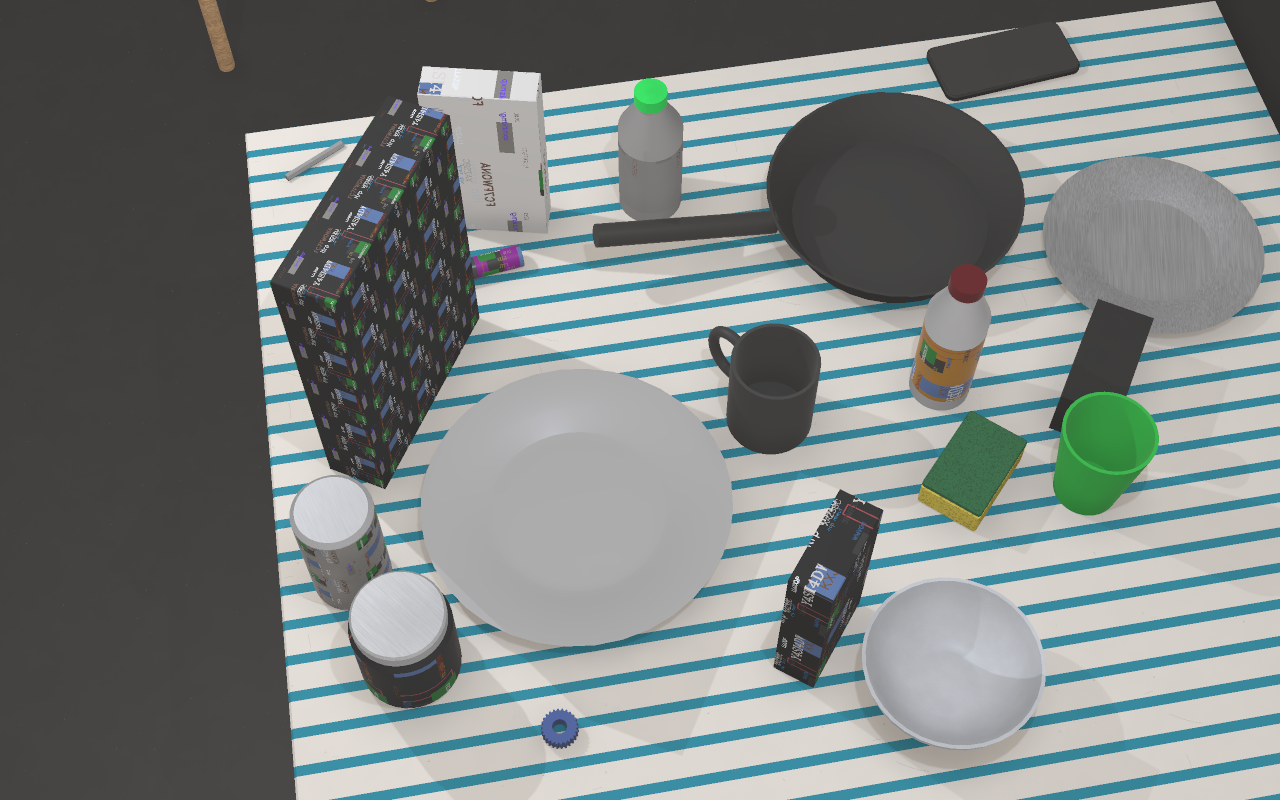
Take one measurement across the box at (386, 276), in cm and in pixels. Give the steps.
True size ≈ 24.1 cm
Endpoints: (312, 413), (454, 154)
Size in the image = √((454 − 312)² + (413 − 154)²) = 295 px
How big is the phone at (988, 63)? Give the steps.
True size ≈ 14.5 cm
Endpoints: (935, 76), (1069, 45)
Size in the image = √((1069 − 935)² + (76 − 45)²) = 138 px
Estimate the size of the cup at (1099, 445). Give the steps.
True size ≈ 10.5 cm
Endpoints: (1056, 495), (1137, 402)
Size in the image = √((1137 − 1056)² + (495 − 402)²) = 123 px
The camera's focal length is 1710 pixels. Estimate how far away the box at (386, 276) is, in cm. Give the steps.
Depth = focal length × true size ÷ size in the image = 1710 × 24.1 ÷ 295 = 139.7 cm
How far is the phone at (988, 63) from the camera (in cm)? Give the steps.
Depth = focal length × true size ÷ size in the image = 1710 × 14.5 ÷ 138 = 179.7 cm
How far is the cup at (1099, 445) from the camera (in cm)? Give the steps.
Depth = focal length × true size ÷ size in the image = 1710 × 10.5 ÷ 123 = 146.0 cm
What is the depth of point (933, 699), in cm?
137.6
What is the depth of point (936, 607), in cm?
139.6
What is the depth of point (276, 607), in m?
2.432
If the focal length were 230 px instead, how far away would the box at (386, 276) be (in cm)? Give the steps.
Depth = focal length × true size ÷ size in the image = 230 × 24.1 ÷ 295 = 18.8 cm
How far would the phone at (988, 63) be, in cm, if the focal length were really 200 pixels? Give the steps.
Depth = focal length × true size ÷ size in the image = 200 × 14.5 ÷ 138 = 21.0 cm
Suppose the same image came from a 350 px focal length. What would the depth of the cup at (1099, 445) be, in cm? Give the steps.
Depth = focal length × true size ÷ size in the image = 350 × 10.5 ÷ 123 = 29.9 cm
